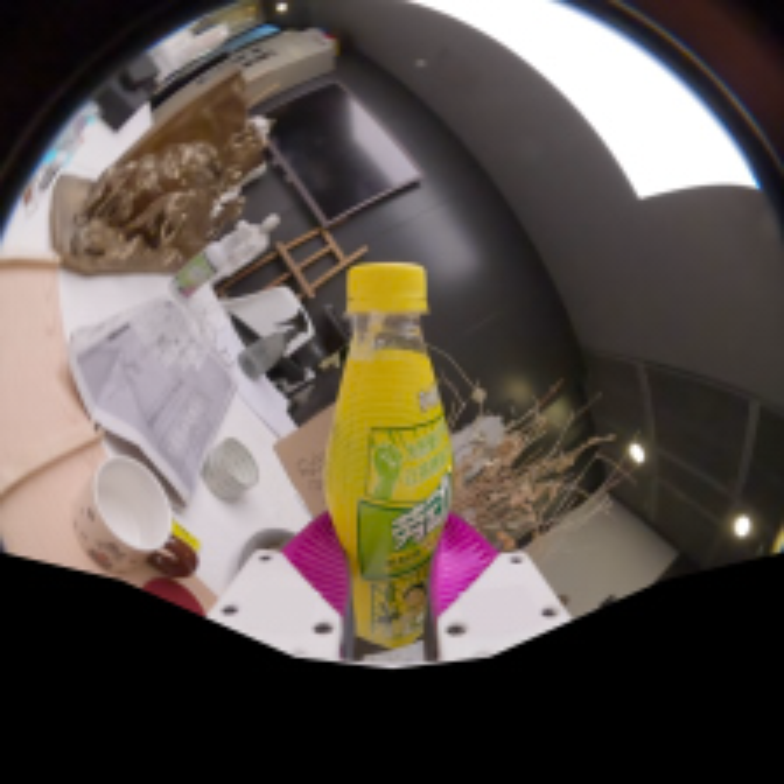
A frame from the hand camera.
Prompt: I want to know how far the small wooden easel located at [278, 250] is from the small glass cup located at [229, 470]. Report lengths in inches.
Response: 86.4 in

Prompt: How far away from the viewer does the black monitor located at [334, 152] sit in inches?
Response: 73.5 in

